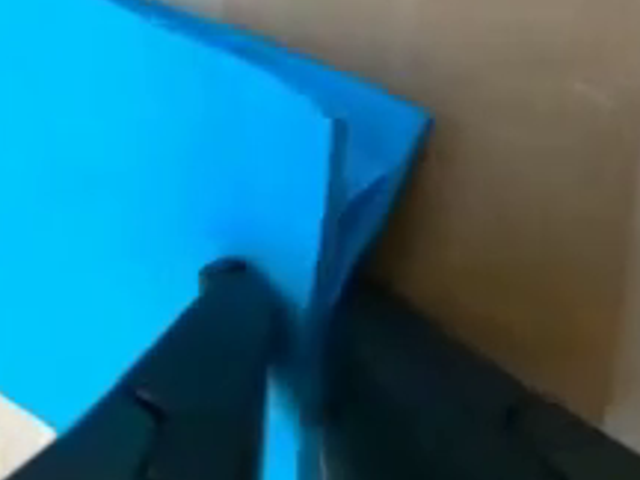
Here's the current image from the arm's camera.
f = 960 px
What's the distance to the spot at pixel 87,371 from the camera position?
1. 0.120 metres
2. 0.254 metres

1.

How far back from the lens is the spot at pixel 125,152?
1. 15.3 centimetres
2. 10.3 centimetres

2.

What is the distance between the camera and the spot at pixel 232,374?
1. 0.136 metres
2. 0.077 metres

2.

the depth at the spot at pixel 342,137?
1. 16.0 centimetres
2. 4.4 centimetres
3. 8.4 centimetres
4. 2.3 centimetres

3.

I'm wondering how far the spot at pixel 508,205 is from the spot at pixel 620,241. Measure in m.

0.010 metres

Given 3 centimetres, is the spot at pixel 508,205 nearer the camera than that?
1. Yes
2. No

2.

